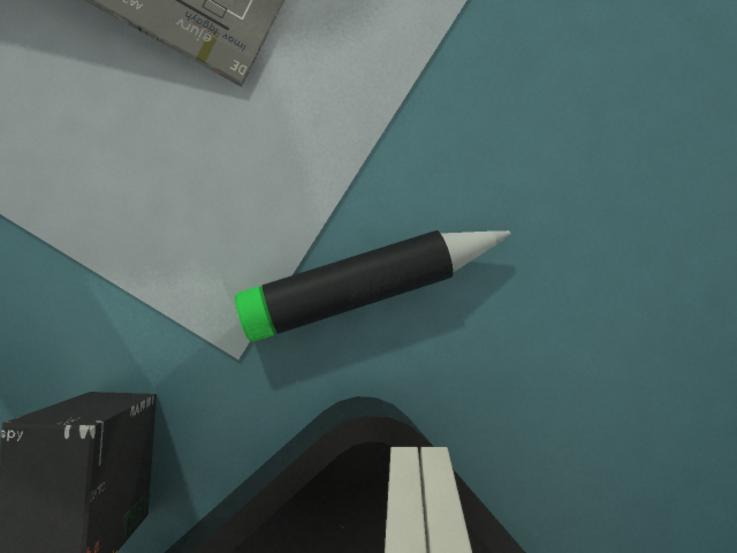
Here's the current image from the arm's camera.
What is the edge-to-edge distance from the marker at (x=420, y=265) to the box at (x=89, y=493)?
35mm.
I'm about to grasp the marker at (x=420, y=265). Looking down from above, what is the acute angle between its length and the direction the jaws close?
18°.
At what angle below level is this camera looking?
84°.
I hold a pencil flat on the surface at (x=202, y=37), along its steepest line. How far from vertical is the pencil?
78°.
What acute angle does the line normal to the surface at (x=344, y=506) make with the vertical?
0°.
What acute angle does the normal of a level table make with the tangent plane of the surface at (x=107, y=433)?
0°.
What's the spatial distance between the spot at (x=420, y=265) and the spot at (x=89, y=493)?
107mm.
